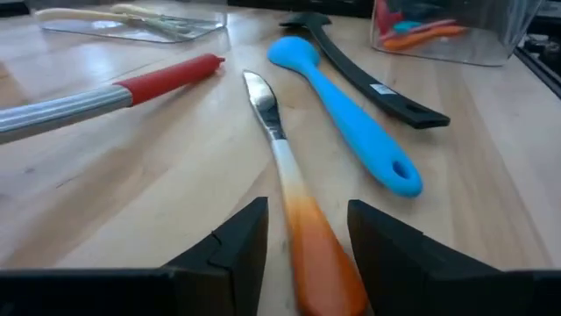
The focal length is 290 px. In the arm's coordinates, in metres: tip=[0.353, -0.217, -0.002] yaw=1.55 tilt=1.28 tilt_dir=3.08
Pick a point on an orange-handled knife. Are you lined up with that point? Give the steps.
Orange-handled knife: pixel (289, 197)
Going straight down, the gripper lands at: (309, 210)
Error right in the image ≈ -0.007 m
Error up in the image ≈ 0.007 m
Image right, in the arm's axes = (cos(yaw), sin(yaw)) = (cos(1.55), sin(1.55)) = (0.021, 1.000)
Image up, in the arm's axes = (-sin(yaw), cos(yaw)) = (-1.000, 0.021)
Move = error right × image right + error up × image up = -0.007 × (0.021, 1.000) + 0.007 × (-1.000, 0.021) = (-0.007, -0.007) m
Target = tip + move = (0.353, -0.217) + (-0.007, -0.007) = (0.346, -0.224) m
Length of the move = √((-0.007)² + (-0.007)²) = 0.010 m
Lined up (within 0.02 m)? 0.010 < 0.02, so yes
